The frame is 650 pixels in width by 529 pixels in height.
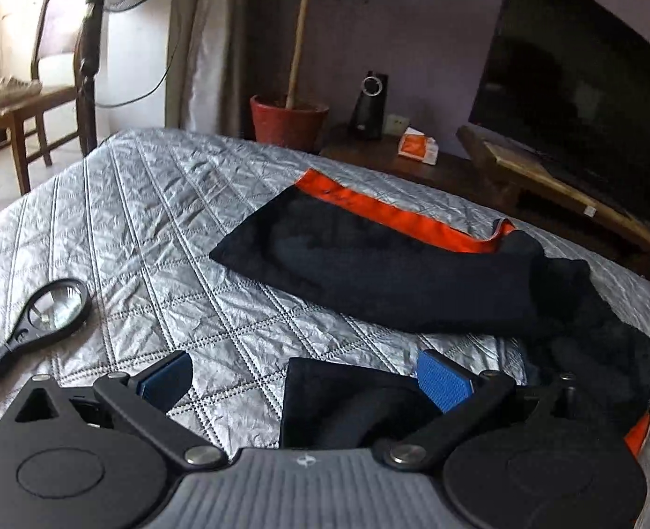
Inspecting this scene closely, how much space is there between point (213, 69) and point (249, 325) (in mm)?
1031

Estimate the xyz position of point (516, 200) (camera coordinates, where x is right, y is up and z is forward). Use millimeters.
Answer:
(621, 208, 997)

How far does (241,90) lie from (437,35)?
80.1 cm

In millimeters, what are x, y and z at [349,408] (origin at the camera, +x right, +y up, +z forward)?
(18, -102, 235)

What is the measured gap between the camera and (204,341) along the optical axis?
0.870 feet

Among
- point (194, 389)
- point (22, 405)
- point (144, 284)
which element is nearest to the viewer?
point (22, 405)

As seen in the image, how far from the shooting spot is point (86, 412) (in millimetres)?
74

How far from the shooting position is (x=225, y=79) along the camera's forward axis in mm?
1023

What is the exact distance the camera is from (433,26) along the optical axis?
1.100 meters

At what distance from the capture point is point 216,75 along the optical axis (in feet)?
3.269

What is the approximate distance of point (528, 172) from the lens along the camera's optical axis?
94.8cm

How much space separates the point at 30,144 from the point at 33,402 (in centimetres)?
176.3

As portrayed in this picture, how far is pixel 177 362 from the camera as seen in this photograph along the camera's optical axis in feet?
0.383

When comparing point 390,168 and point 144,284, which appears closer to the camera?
point 144,284

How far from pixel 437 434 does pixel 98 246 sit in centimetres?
37.6

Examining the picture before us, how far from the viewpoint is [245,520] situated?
42 mm

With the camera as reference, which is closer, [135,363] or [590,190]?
[135,363]

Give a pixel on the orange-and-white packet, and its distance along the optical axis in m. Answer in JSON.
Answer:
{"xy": [418, 146], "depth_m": 1.117}
